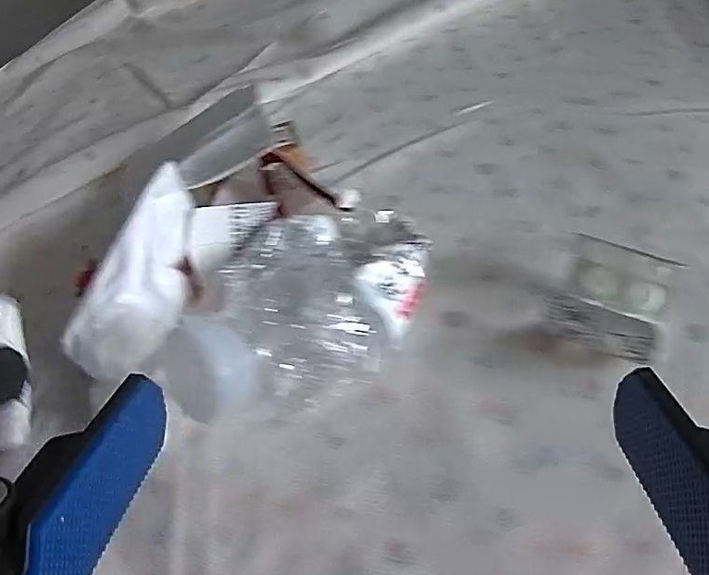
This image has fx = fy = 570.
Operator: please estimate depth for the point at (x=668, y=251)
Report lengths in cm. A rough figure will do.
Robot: ~20 cm
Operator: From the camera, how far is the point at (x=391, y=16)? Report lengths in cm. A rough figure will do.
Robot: ~35 cm
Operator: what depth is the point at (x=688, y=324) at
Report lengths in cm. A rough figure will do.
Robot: ~18 cm
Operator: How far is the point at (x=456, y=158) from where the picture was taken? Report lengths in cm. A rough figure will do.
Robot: ~26 cm
